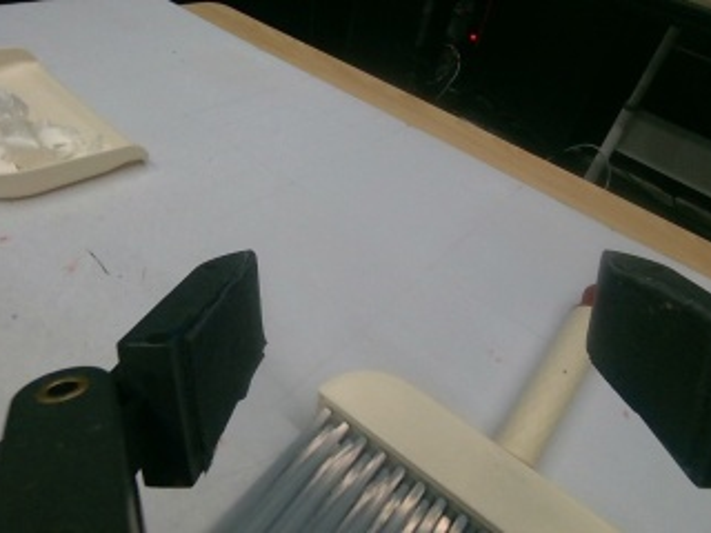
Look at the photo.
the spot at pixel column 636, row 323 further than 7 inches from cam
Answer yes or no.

No.

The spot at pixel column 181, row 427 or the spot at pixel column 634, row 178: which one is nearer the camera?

spot at pixel column 181, row 427

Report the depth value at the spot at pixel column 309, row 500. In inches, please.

7.1

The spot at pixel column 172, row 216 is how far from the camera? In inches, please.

12.1

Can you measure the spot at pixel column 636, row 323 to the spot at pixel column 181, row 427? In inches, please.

2.9

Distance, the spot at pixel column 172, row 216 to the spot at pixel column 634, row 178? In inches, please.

63.9

